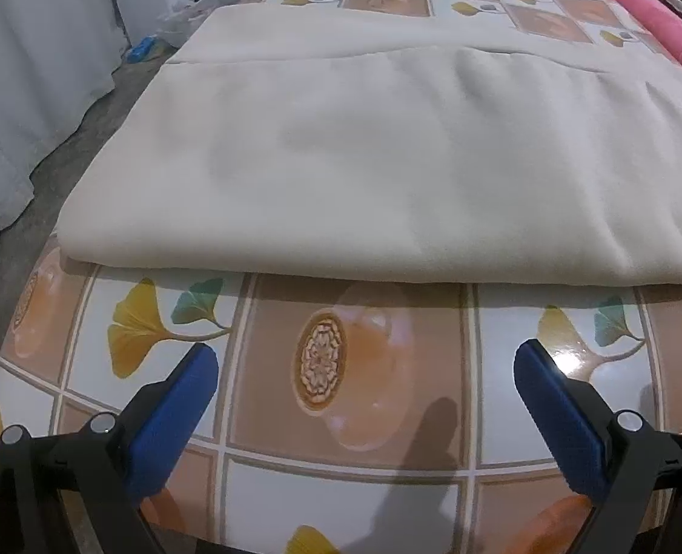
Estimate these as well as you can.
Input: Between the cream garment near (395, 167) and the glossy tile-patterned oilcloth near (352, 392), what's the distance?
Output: 9.8 cm
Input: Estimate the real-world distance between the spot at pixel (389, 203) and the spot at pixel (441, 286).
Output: 4.4 cm
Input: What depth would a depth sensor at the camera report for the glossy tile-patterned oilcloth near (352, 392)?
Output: 14.3 cm
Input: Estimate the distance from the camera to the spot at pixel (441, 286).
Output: 16.1 cm
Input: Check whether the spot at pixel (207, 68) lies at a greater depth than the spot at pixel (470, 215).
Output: yes
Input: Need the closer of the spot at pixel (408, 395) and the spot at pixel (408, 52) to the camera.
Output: the spot at pixel (408, 395)
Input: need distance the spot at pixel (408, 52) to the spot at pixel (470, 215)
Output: 11.5 cm
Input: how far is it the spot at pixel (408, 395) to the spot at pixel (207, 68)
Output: 22.8 cm
